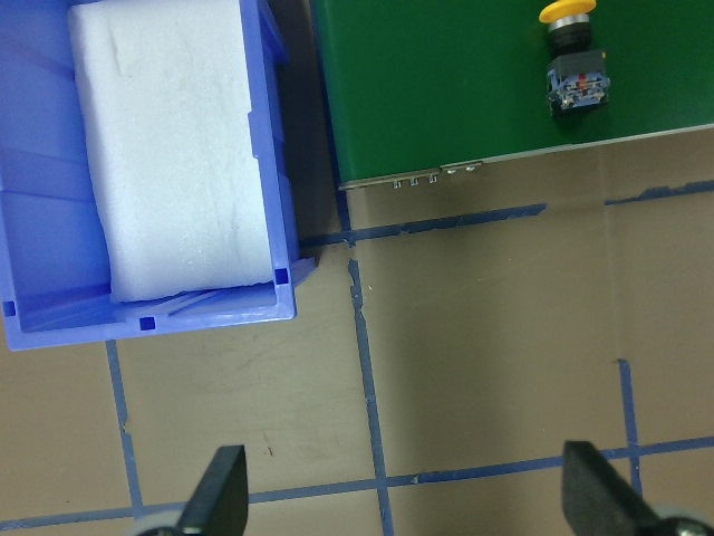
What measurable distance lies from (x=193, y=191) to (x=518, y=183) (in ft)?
0.96

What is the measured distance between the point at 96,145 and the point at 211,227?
0.12 meters

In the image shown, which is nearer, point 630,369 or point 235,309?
point 235,309

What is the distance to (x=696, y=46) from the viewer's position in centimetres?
39.8

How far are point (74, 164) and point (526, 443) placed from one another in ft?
1.56

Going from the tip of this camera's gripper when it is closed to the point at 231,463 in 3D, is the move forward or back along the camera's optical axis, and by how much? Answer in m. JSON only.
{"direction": "back", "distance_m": 0.028}

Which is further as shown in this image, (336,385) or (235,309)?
(336,385)

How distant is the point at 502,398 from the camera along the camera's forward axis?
0.49 meters

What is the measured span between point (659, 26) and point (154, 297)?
1.540 ft

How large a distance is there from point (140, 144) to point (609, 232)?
0.43 meters

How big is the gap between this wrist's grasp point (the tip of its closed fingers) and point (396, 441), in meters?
0.35

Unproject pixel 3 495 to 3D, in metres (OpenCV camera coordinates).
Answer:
(-0.353, 0.223, 0.509)

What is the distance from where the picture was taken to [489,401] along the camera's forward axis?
49.0 cm

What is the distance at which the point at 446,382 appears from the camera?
49.0cm

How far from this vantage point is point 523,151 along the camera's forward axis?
0.40 metres

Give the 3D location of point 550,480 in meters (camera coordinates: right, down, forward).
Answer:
(0.182, 0.201, 0.493)

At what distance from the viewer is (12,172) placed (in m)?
0.37

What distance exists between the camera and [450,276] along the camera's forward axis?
483 millimetres

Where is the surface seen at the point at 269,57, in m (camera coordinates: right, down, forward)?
(-0.072, -0.169, 0.412)

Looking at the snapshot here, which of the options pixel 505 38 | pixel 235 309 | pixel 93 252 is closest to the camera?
pixel 235 309

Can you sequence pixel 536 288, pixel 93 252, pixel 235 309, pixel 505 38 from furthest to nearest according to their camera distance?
pixel 536 288 → pixel 93 252 → pixel 505 38 → pixel 235 309

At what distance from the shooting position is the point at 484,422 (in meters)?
0.49

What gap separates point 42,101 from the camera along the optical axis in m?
0.41

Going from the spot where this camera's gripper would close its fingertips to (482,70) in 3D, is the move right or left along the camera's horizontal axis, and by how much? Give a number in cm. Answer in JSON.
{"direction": "right", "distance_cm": 8.2}

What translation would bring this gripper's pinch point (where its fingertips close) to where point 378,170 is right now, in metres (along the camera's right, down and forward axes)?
(0.002, -0.135, 0.244)

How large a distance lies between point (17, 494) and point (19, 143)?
352 millimetres
